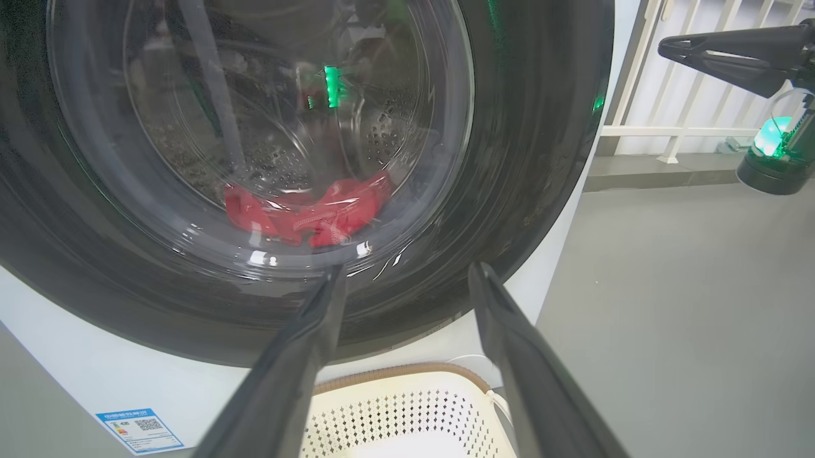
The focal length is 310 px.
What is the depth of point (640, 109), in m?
1.412
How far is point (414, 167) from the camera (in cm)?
33.3
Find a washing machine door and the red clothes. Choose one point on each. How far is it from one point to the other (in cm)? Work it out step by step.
Washing machine door: pixel (542, 158), depth ≈ 26.2 cm
Red clothes: pixel (305, 216), depth ≈ 36.1 cm
Gap in the image plane ≈ 23.7 cm
Depth gap = 36.1 − 26.2 = 9.9 cm
Distance = √(gap in the image plane² + depth gap²) = √(23.7² + 9.9²) = 25.7 cm
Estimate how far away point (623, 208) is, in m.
1.236
